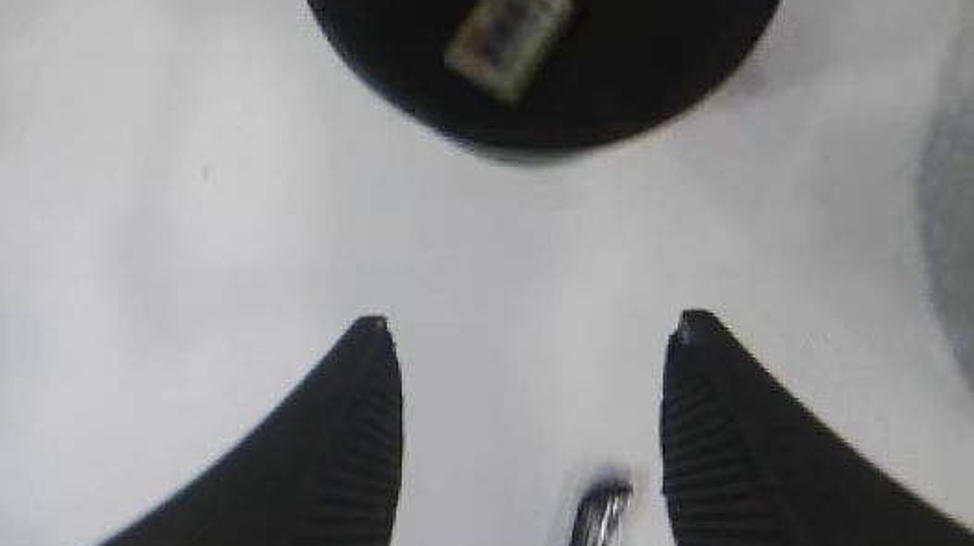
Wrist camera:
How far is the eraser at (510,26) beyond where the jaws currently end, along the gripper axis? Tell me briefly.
Looking down the gripper's axis, the fingertips are behind the eraser at (510,26) by 13.3 cm.
